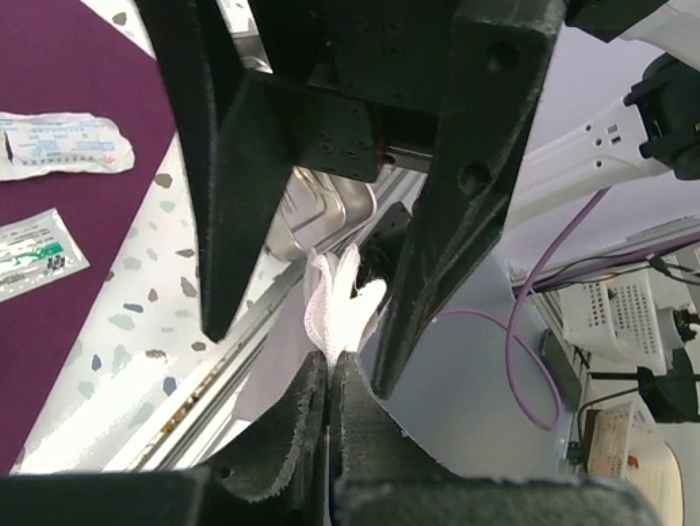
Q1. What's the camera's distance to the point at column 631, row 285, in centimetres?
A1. 116.9

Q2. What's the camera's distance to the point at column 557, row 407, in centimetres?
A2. 92.1

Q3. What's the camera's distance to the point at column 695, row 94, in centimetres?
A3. 38.3

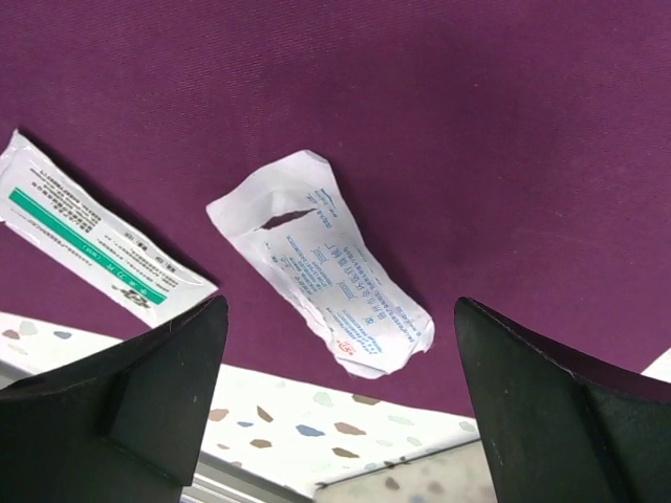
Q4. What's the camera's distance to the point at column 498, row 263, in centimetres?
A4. 15.8

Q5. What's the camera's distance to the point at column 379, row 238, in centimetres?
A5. 15.7

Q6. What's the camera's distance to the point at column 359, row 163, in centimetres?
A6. 14.0

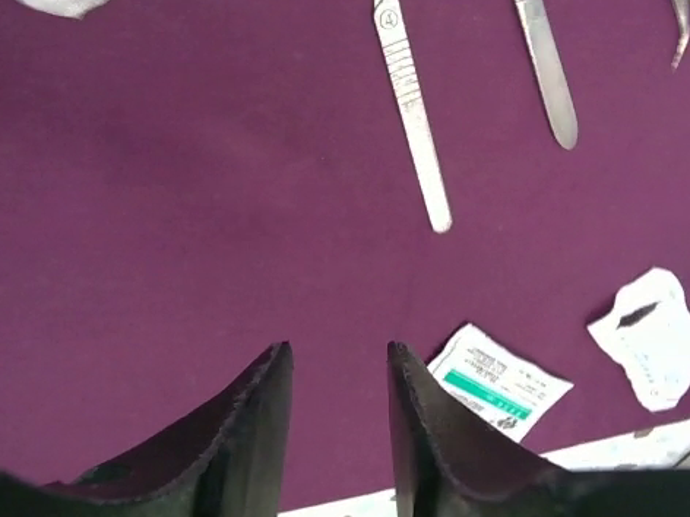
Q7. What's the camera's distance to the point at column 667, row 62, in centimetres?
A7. 22.0

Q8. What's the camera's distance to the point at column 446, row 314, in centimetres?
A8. 25.8

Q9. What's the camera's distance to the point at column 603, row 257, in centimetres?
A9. 26.7

